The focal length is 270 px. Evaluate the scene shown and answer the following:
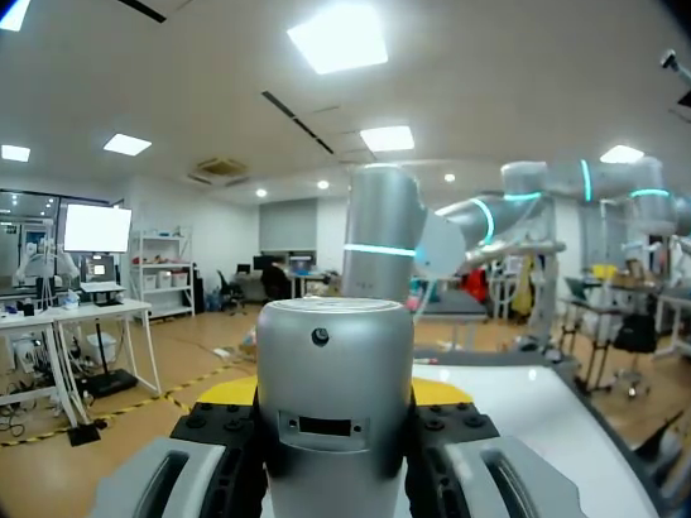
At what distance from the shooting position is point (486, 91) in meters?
1.921

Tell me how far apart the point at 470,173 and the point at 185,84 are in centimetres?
423.9

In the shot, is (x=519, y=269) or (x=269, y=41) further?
(x=519, y=269)

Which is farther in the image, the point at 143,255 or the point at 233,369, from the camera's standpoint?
the point at 143,255

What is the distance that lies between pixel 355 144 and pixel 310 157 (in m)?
0.766

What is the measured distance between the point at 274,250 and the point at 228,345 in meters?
2.979

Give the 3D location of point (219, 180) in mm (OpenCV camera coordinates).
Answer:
(-2347, -1488, 4458)

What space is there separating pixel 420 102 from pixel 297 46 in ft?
4.605

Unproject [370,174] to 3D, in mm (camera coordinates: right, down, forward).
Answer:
(32, -107, 329)

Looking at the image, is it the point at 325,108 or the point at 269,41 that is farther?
the point at 325,108

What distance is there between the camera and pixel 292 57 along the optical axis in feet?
5.449

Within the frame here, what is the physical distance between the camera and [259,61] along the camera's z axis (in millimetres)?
1654

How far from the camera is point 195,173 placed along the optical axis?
3.969 meters

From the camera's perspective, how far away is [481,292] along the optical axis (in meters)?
3.901

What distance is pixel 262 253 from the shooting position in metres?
5.726

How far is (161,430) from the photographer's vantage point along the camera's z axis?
1114mm

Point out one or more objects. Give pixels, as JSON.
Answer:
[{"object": "probe", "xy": [334, 330]}]

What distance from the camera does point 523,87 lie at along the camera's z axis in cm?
170.0
